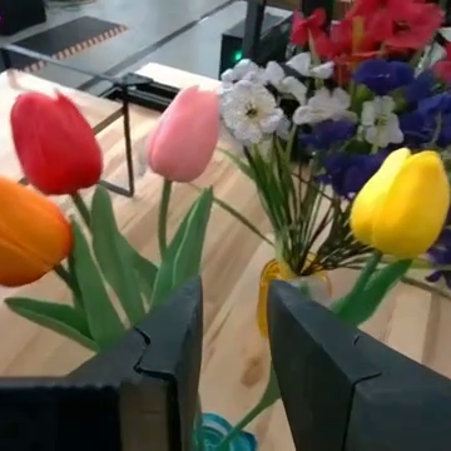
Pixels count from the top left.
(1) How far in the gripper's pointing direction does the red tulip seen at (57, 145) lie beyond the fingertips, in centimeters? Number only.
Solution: 7.2
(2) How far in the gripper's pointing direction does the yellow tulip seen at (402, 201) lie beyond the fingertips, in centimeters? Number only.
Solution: 5.6
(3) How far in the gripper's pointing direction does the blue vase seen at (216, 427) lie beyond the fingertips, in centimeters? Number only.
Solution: 11.2
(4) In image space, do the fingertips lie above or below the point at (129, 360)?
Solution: Above.
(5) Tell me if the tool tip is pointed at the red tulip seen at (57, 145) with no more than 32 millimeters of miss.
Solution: No.
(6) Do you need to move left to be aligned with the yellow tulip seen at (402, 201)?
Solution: No.
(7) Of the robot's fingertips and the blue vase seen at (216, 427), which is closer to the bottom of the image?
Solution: The blue vase seen at (216, 427).
